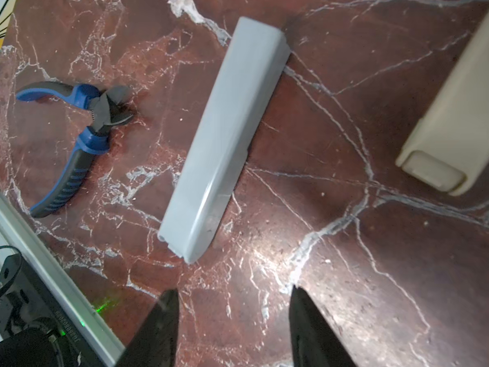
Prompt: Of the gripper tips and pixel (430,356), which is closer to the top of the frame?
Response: the gripper tips

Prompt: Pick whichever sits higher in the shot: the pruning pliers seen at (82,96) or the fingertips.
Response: the pruning pliers seen at (82,96)

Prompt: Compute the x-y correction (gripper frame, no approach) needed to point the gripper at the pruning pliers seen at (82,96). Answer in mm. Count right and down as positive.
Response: [-126, -21]

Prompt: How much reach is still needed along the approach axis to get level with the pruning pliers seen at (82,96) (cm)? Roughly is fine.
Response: 16

